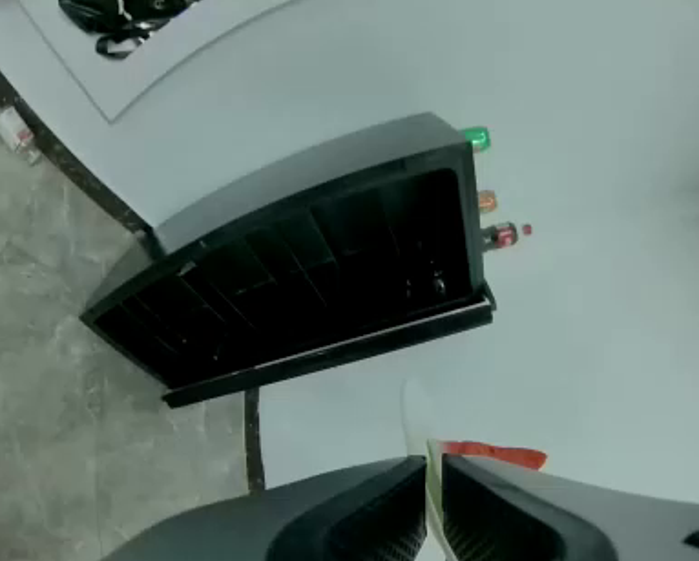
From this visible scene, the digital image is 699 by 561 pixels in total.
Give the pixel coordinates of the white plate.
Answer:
[438,538]

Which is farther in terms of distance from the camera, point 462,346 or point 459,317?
point 462,346

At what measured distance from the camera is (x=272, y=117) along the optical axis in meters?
0.690

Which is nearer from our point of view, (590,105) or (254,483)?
(590,105)

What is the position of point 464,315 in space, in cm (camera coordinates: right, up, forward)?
(27.5, -8.2, 62.3)

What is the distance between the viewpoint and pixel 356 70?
610 mm

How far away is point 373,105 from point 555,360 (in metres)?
1.001

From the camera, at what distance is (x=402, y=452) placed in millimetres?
842

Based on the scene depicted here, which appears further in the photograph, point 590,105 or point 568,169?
point 568,169

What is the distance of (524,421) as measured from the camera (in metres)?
0.716

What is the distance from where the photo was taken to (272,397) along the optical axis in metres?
1.163

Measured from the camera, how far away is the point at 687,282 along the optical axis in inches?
24.77

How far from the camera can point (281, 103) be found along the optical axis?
26.23 inches

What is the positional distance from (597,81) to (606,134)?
0.662 feet

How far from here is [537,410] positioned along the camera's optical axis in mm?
714

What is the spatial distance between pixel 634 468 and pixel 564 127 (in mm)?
1189

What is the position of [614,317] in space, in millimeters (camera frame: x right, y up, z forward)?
(996, -115, 731)

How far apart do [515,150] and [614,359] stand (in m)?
0.828
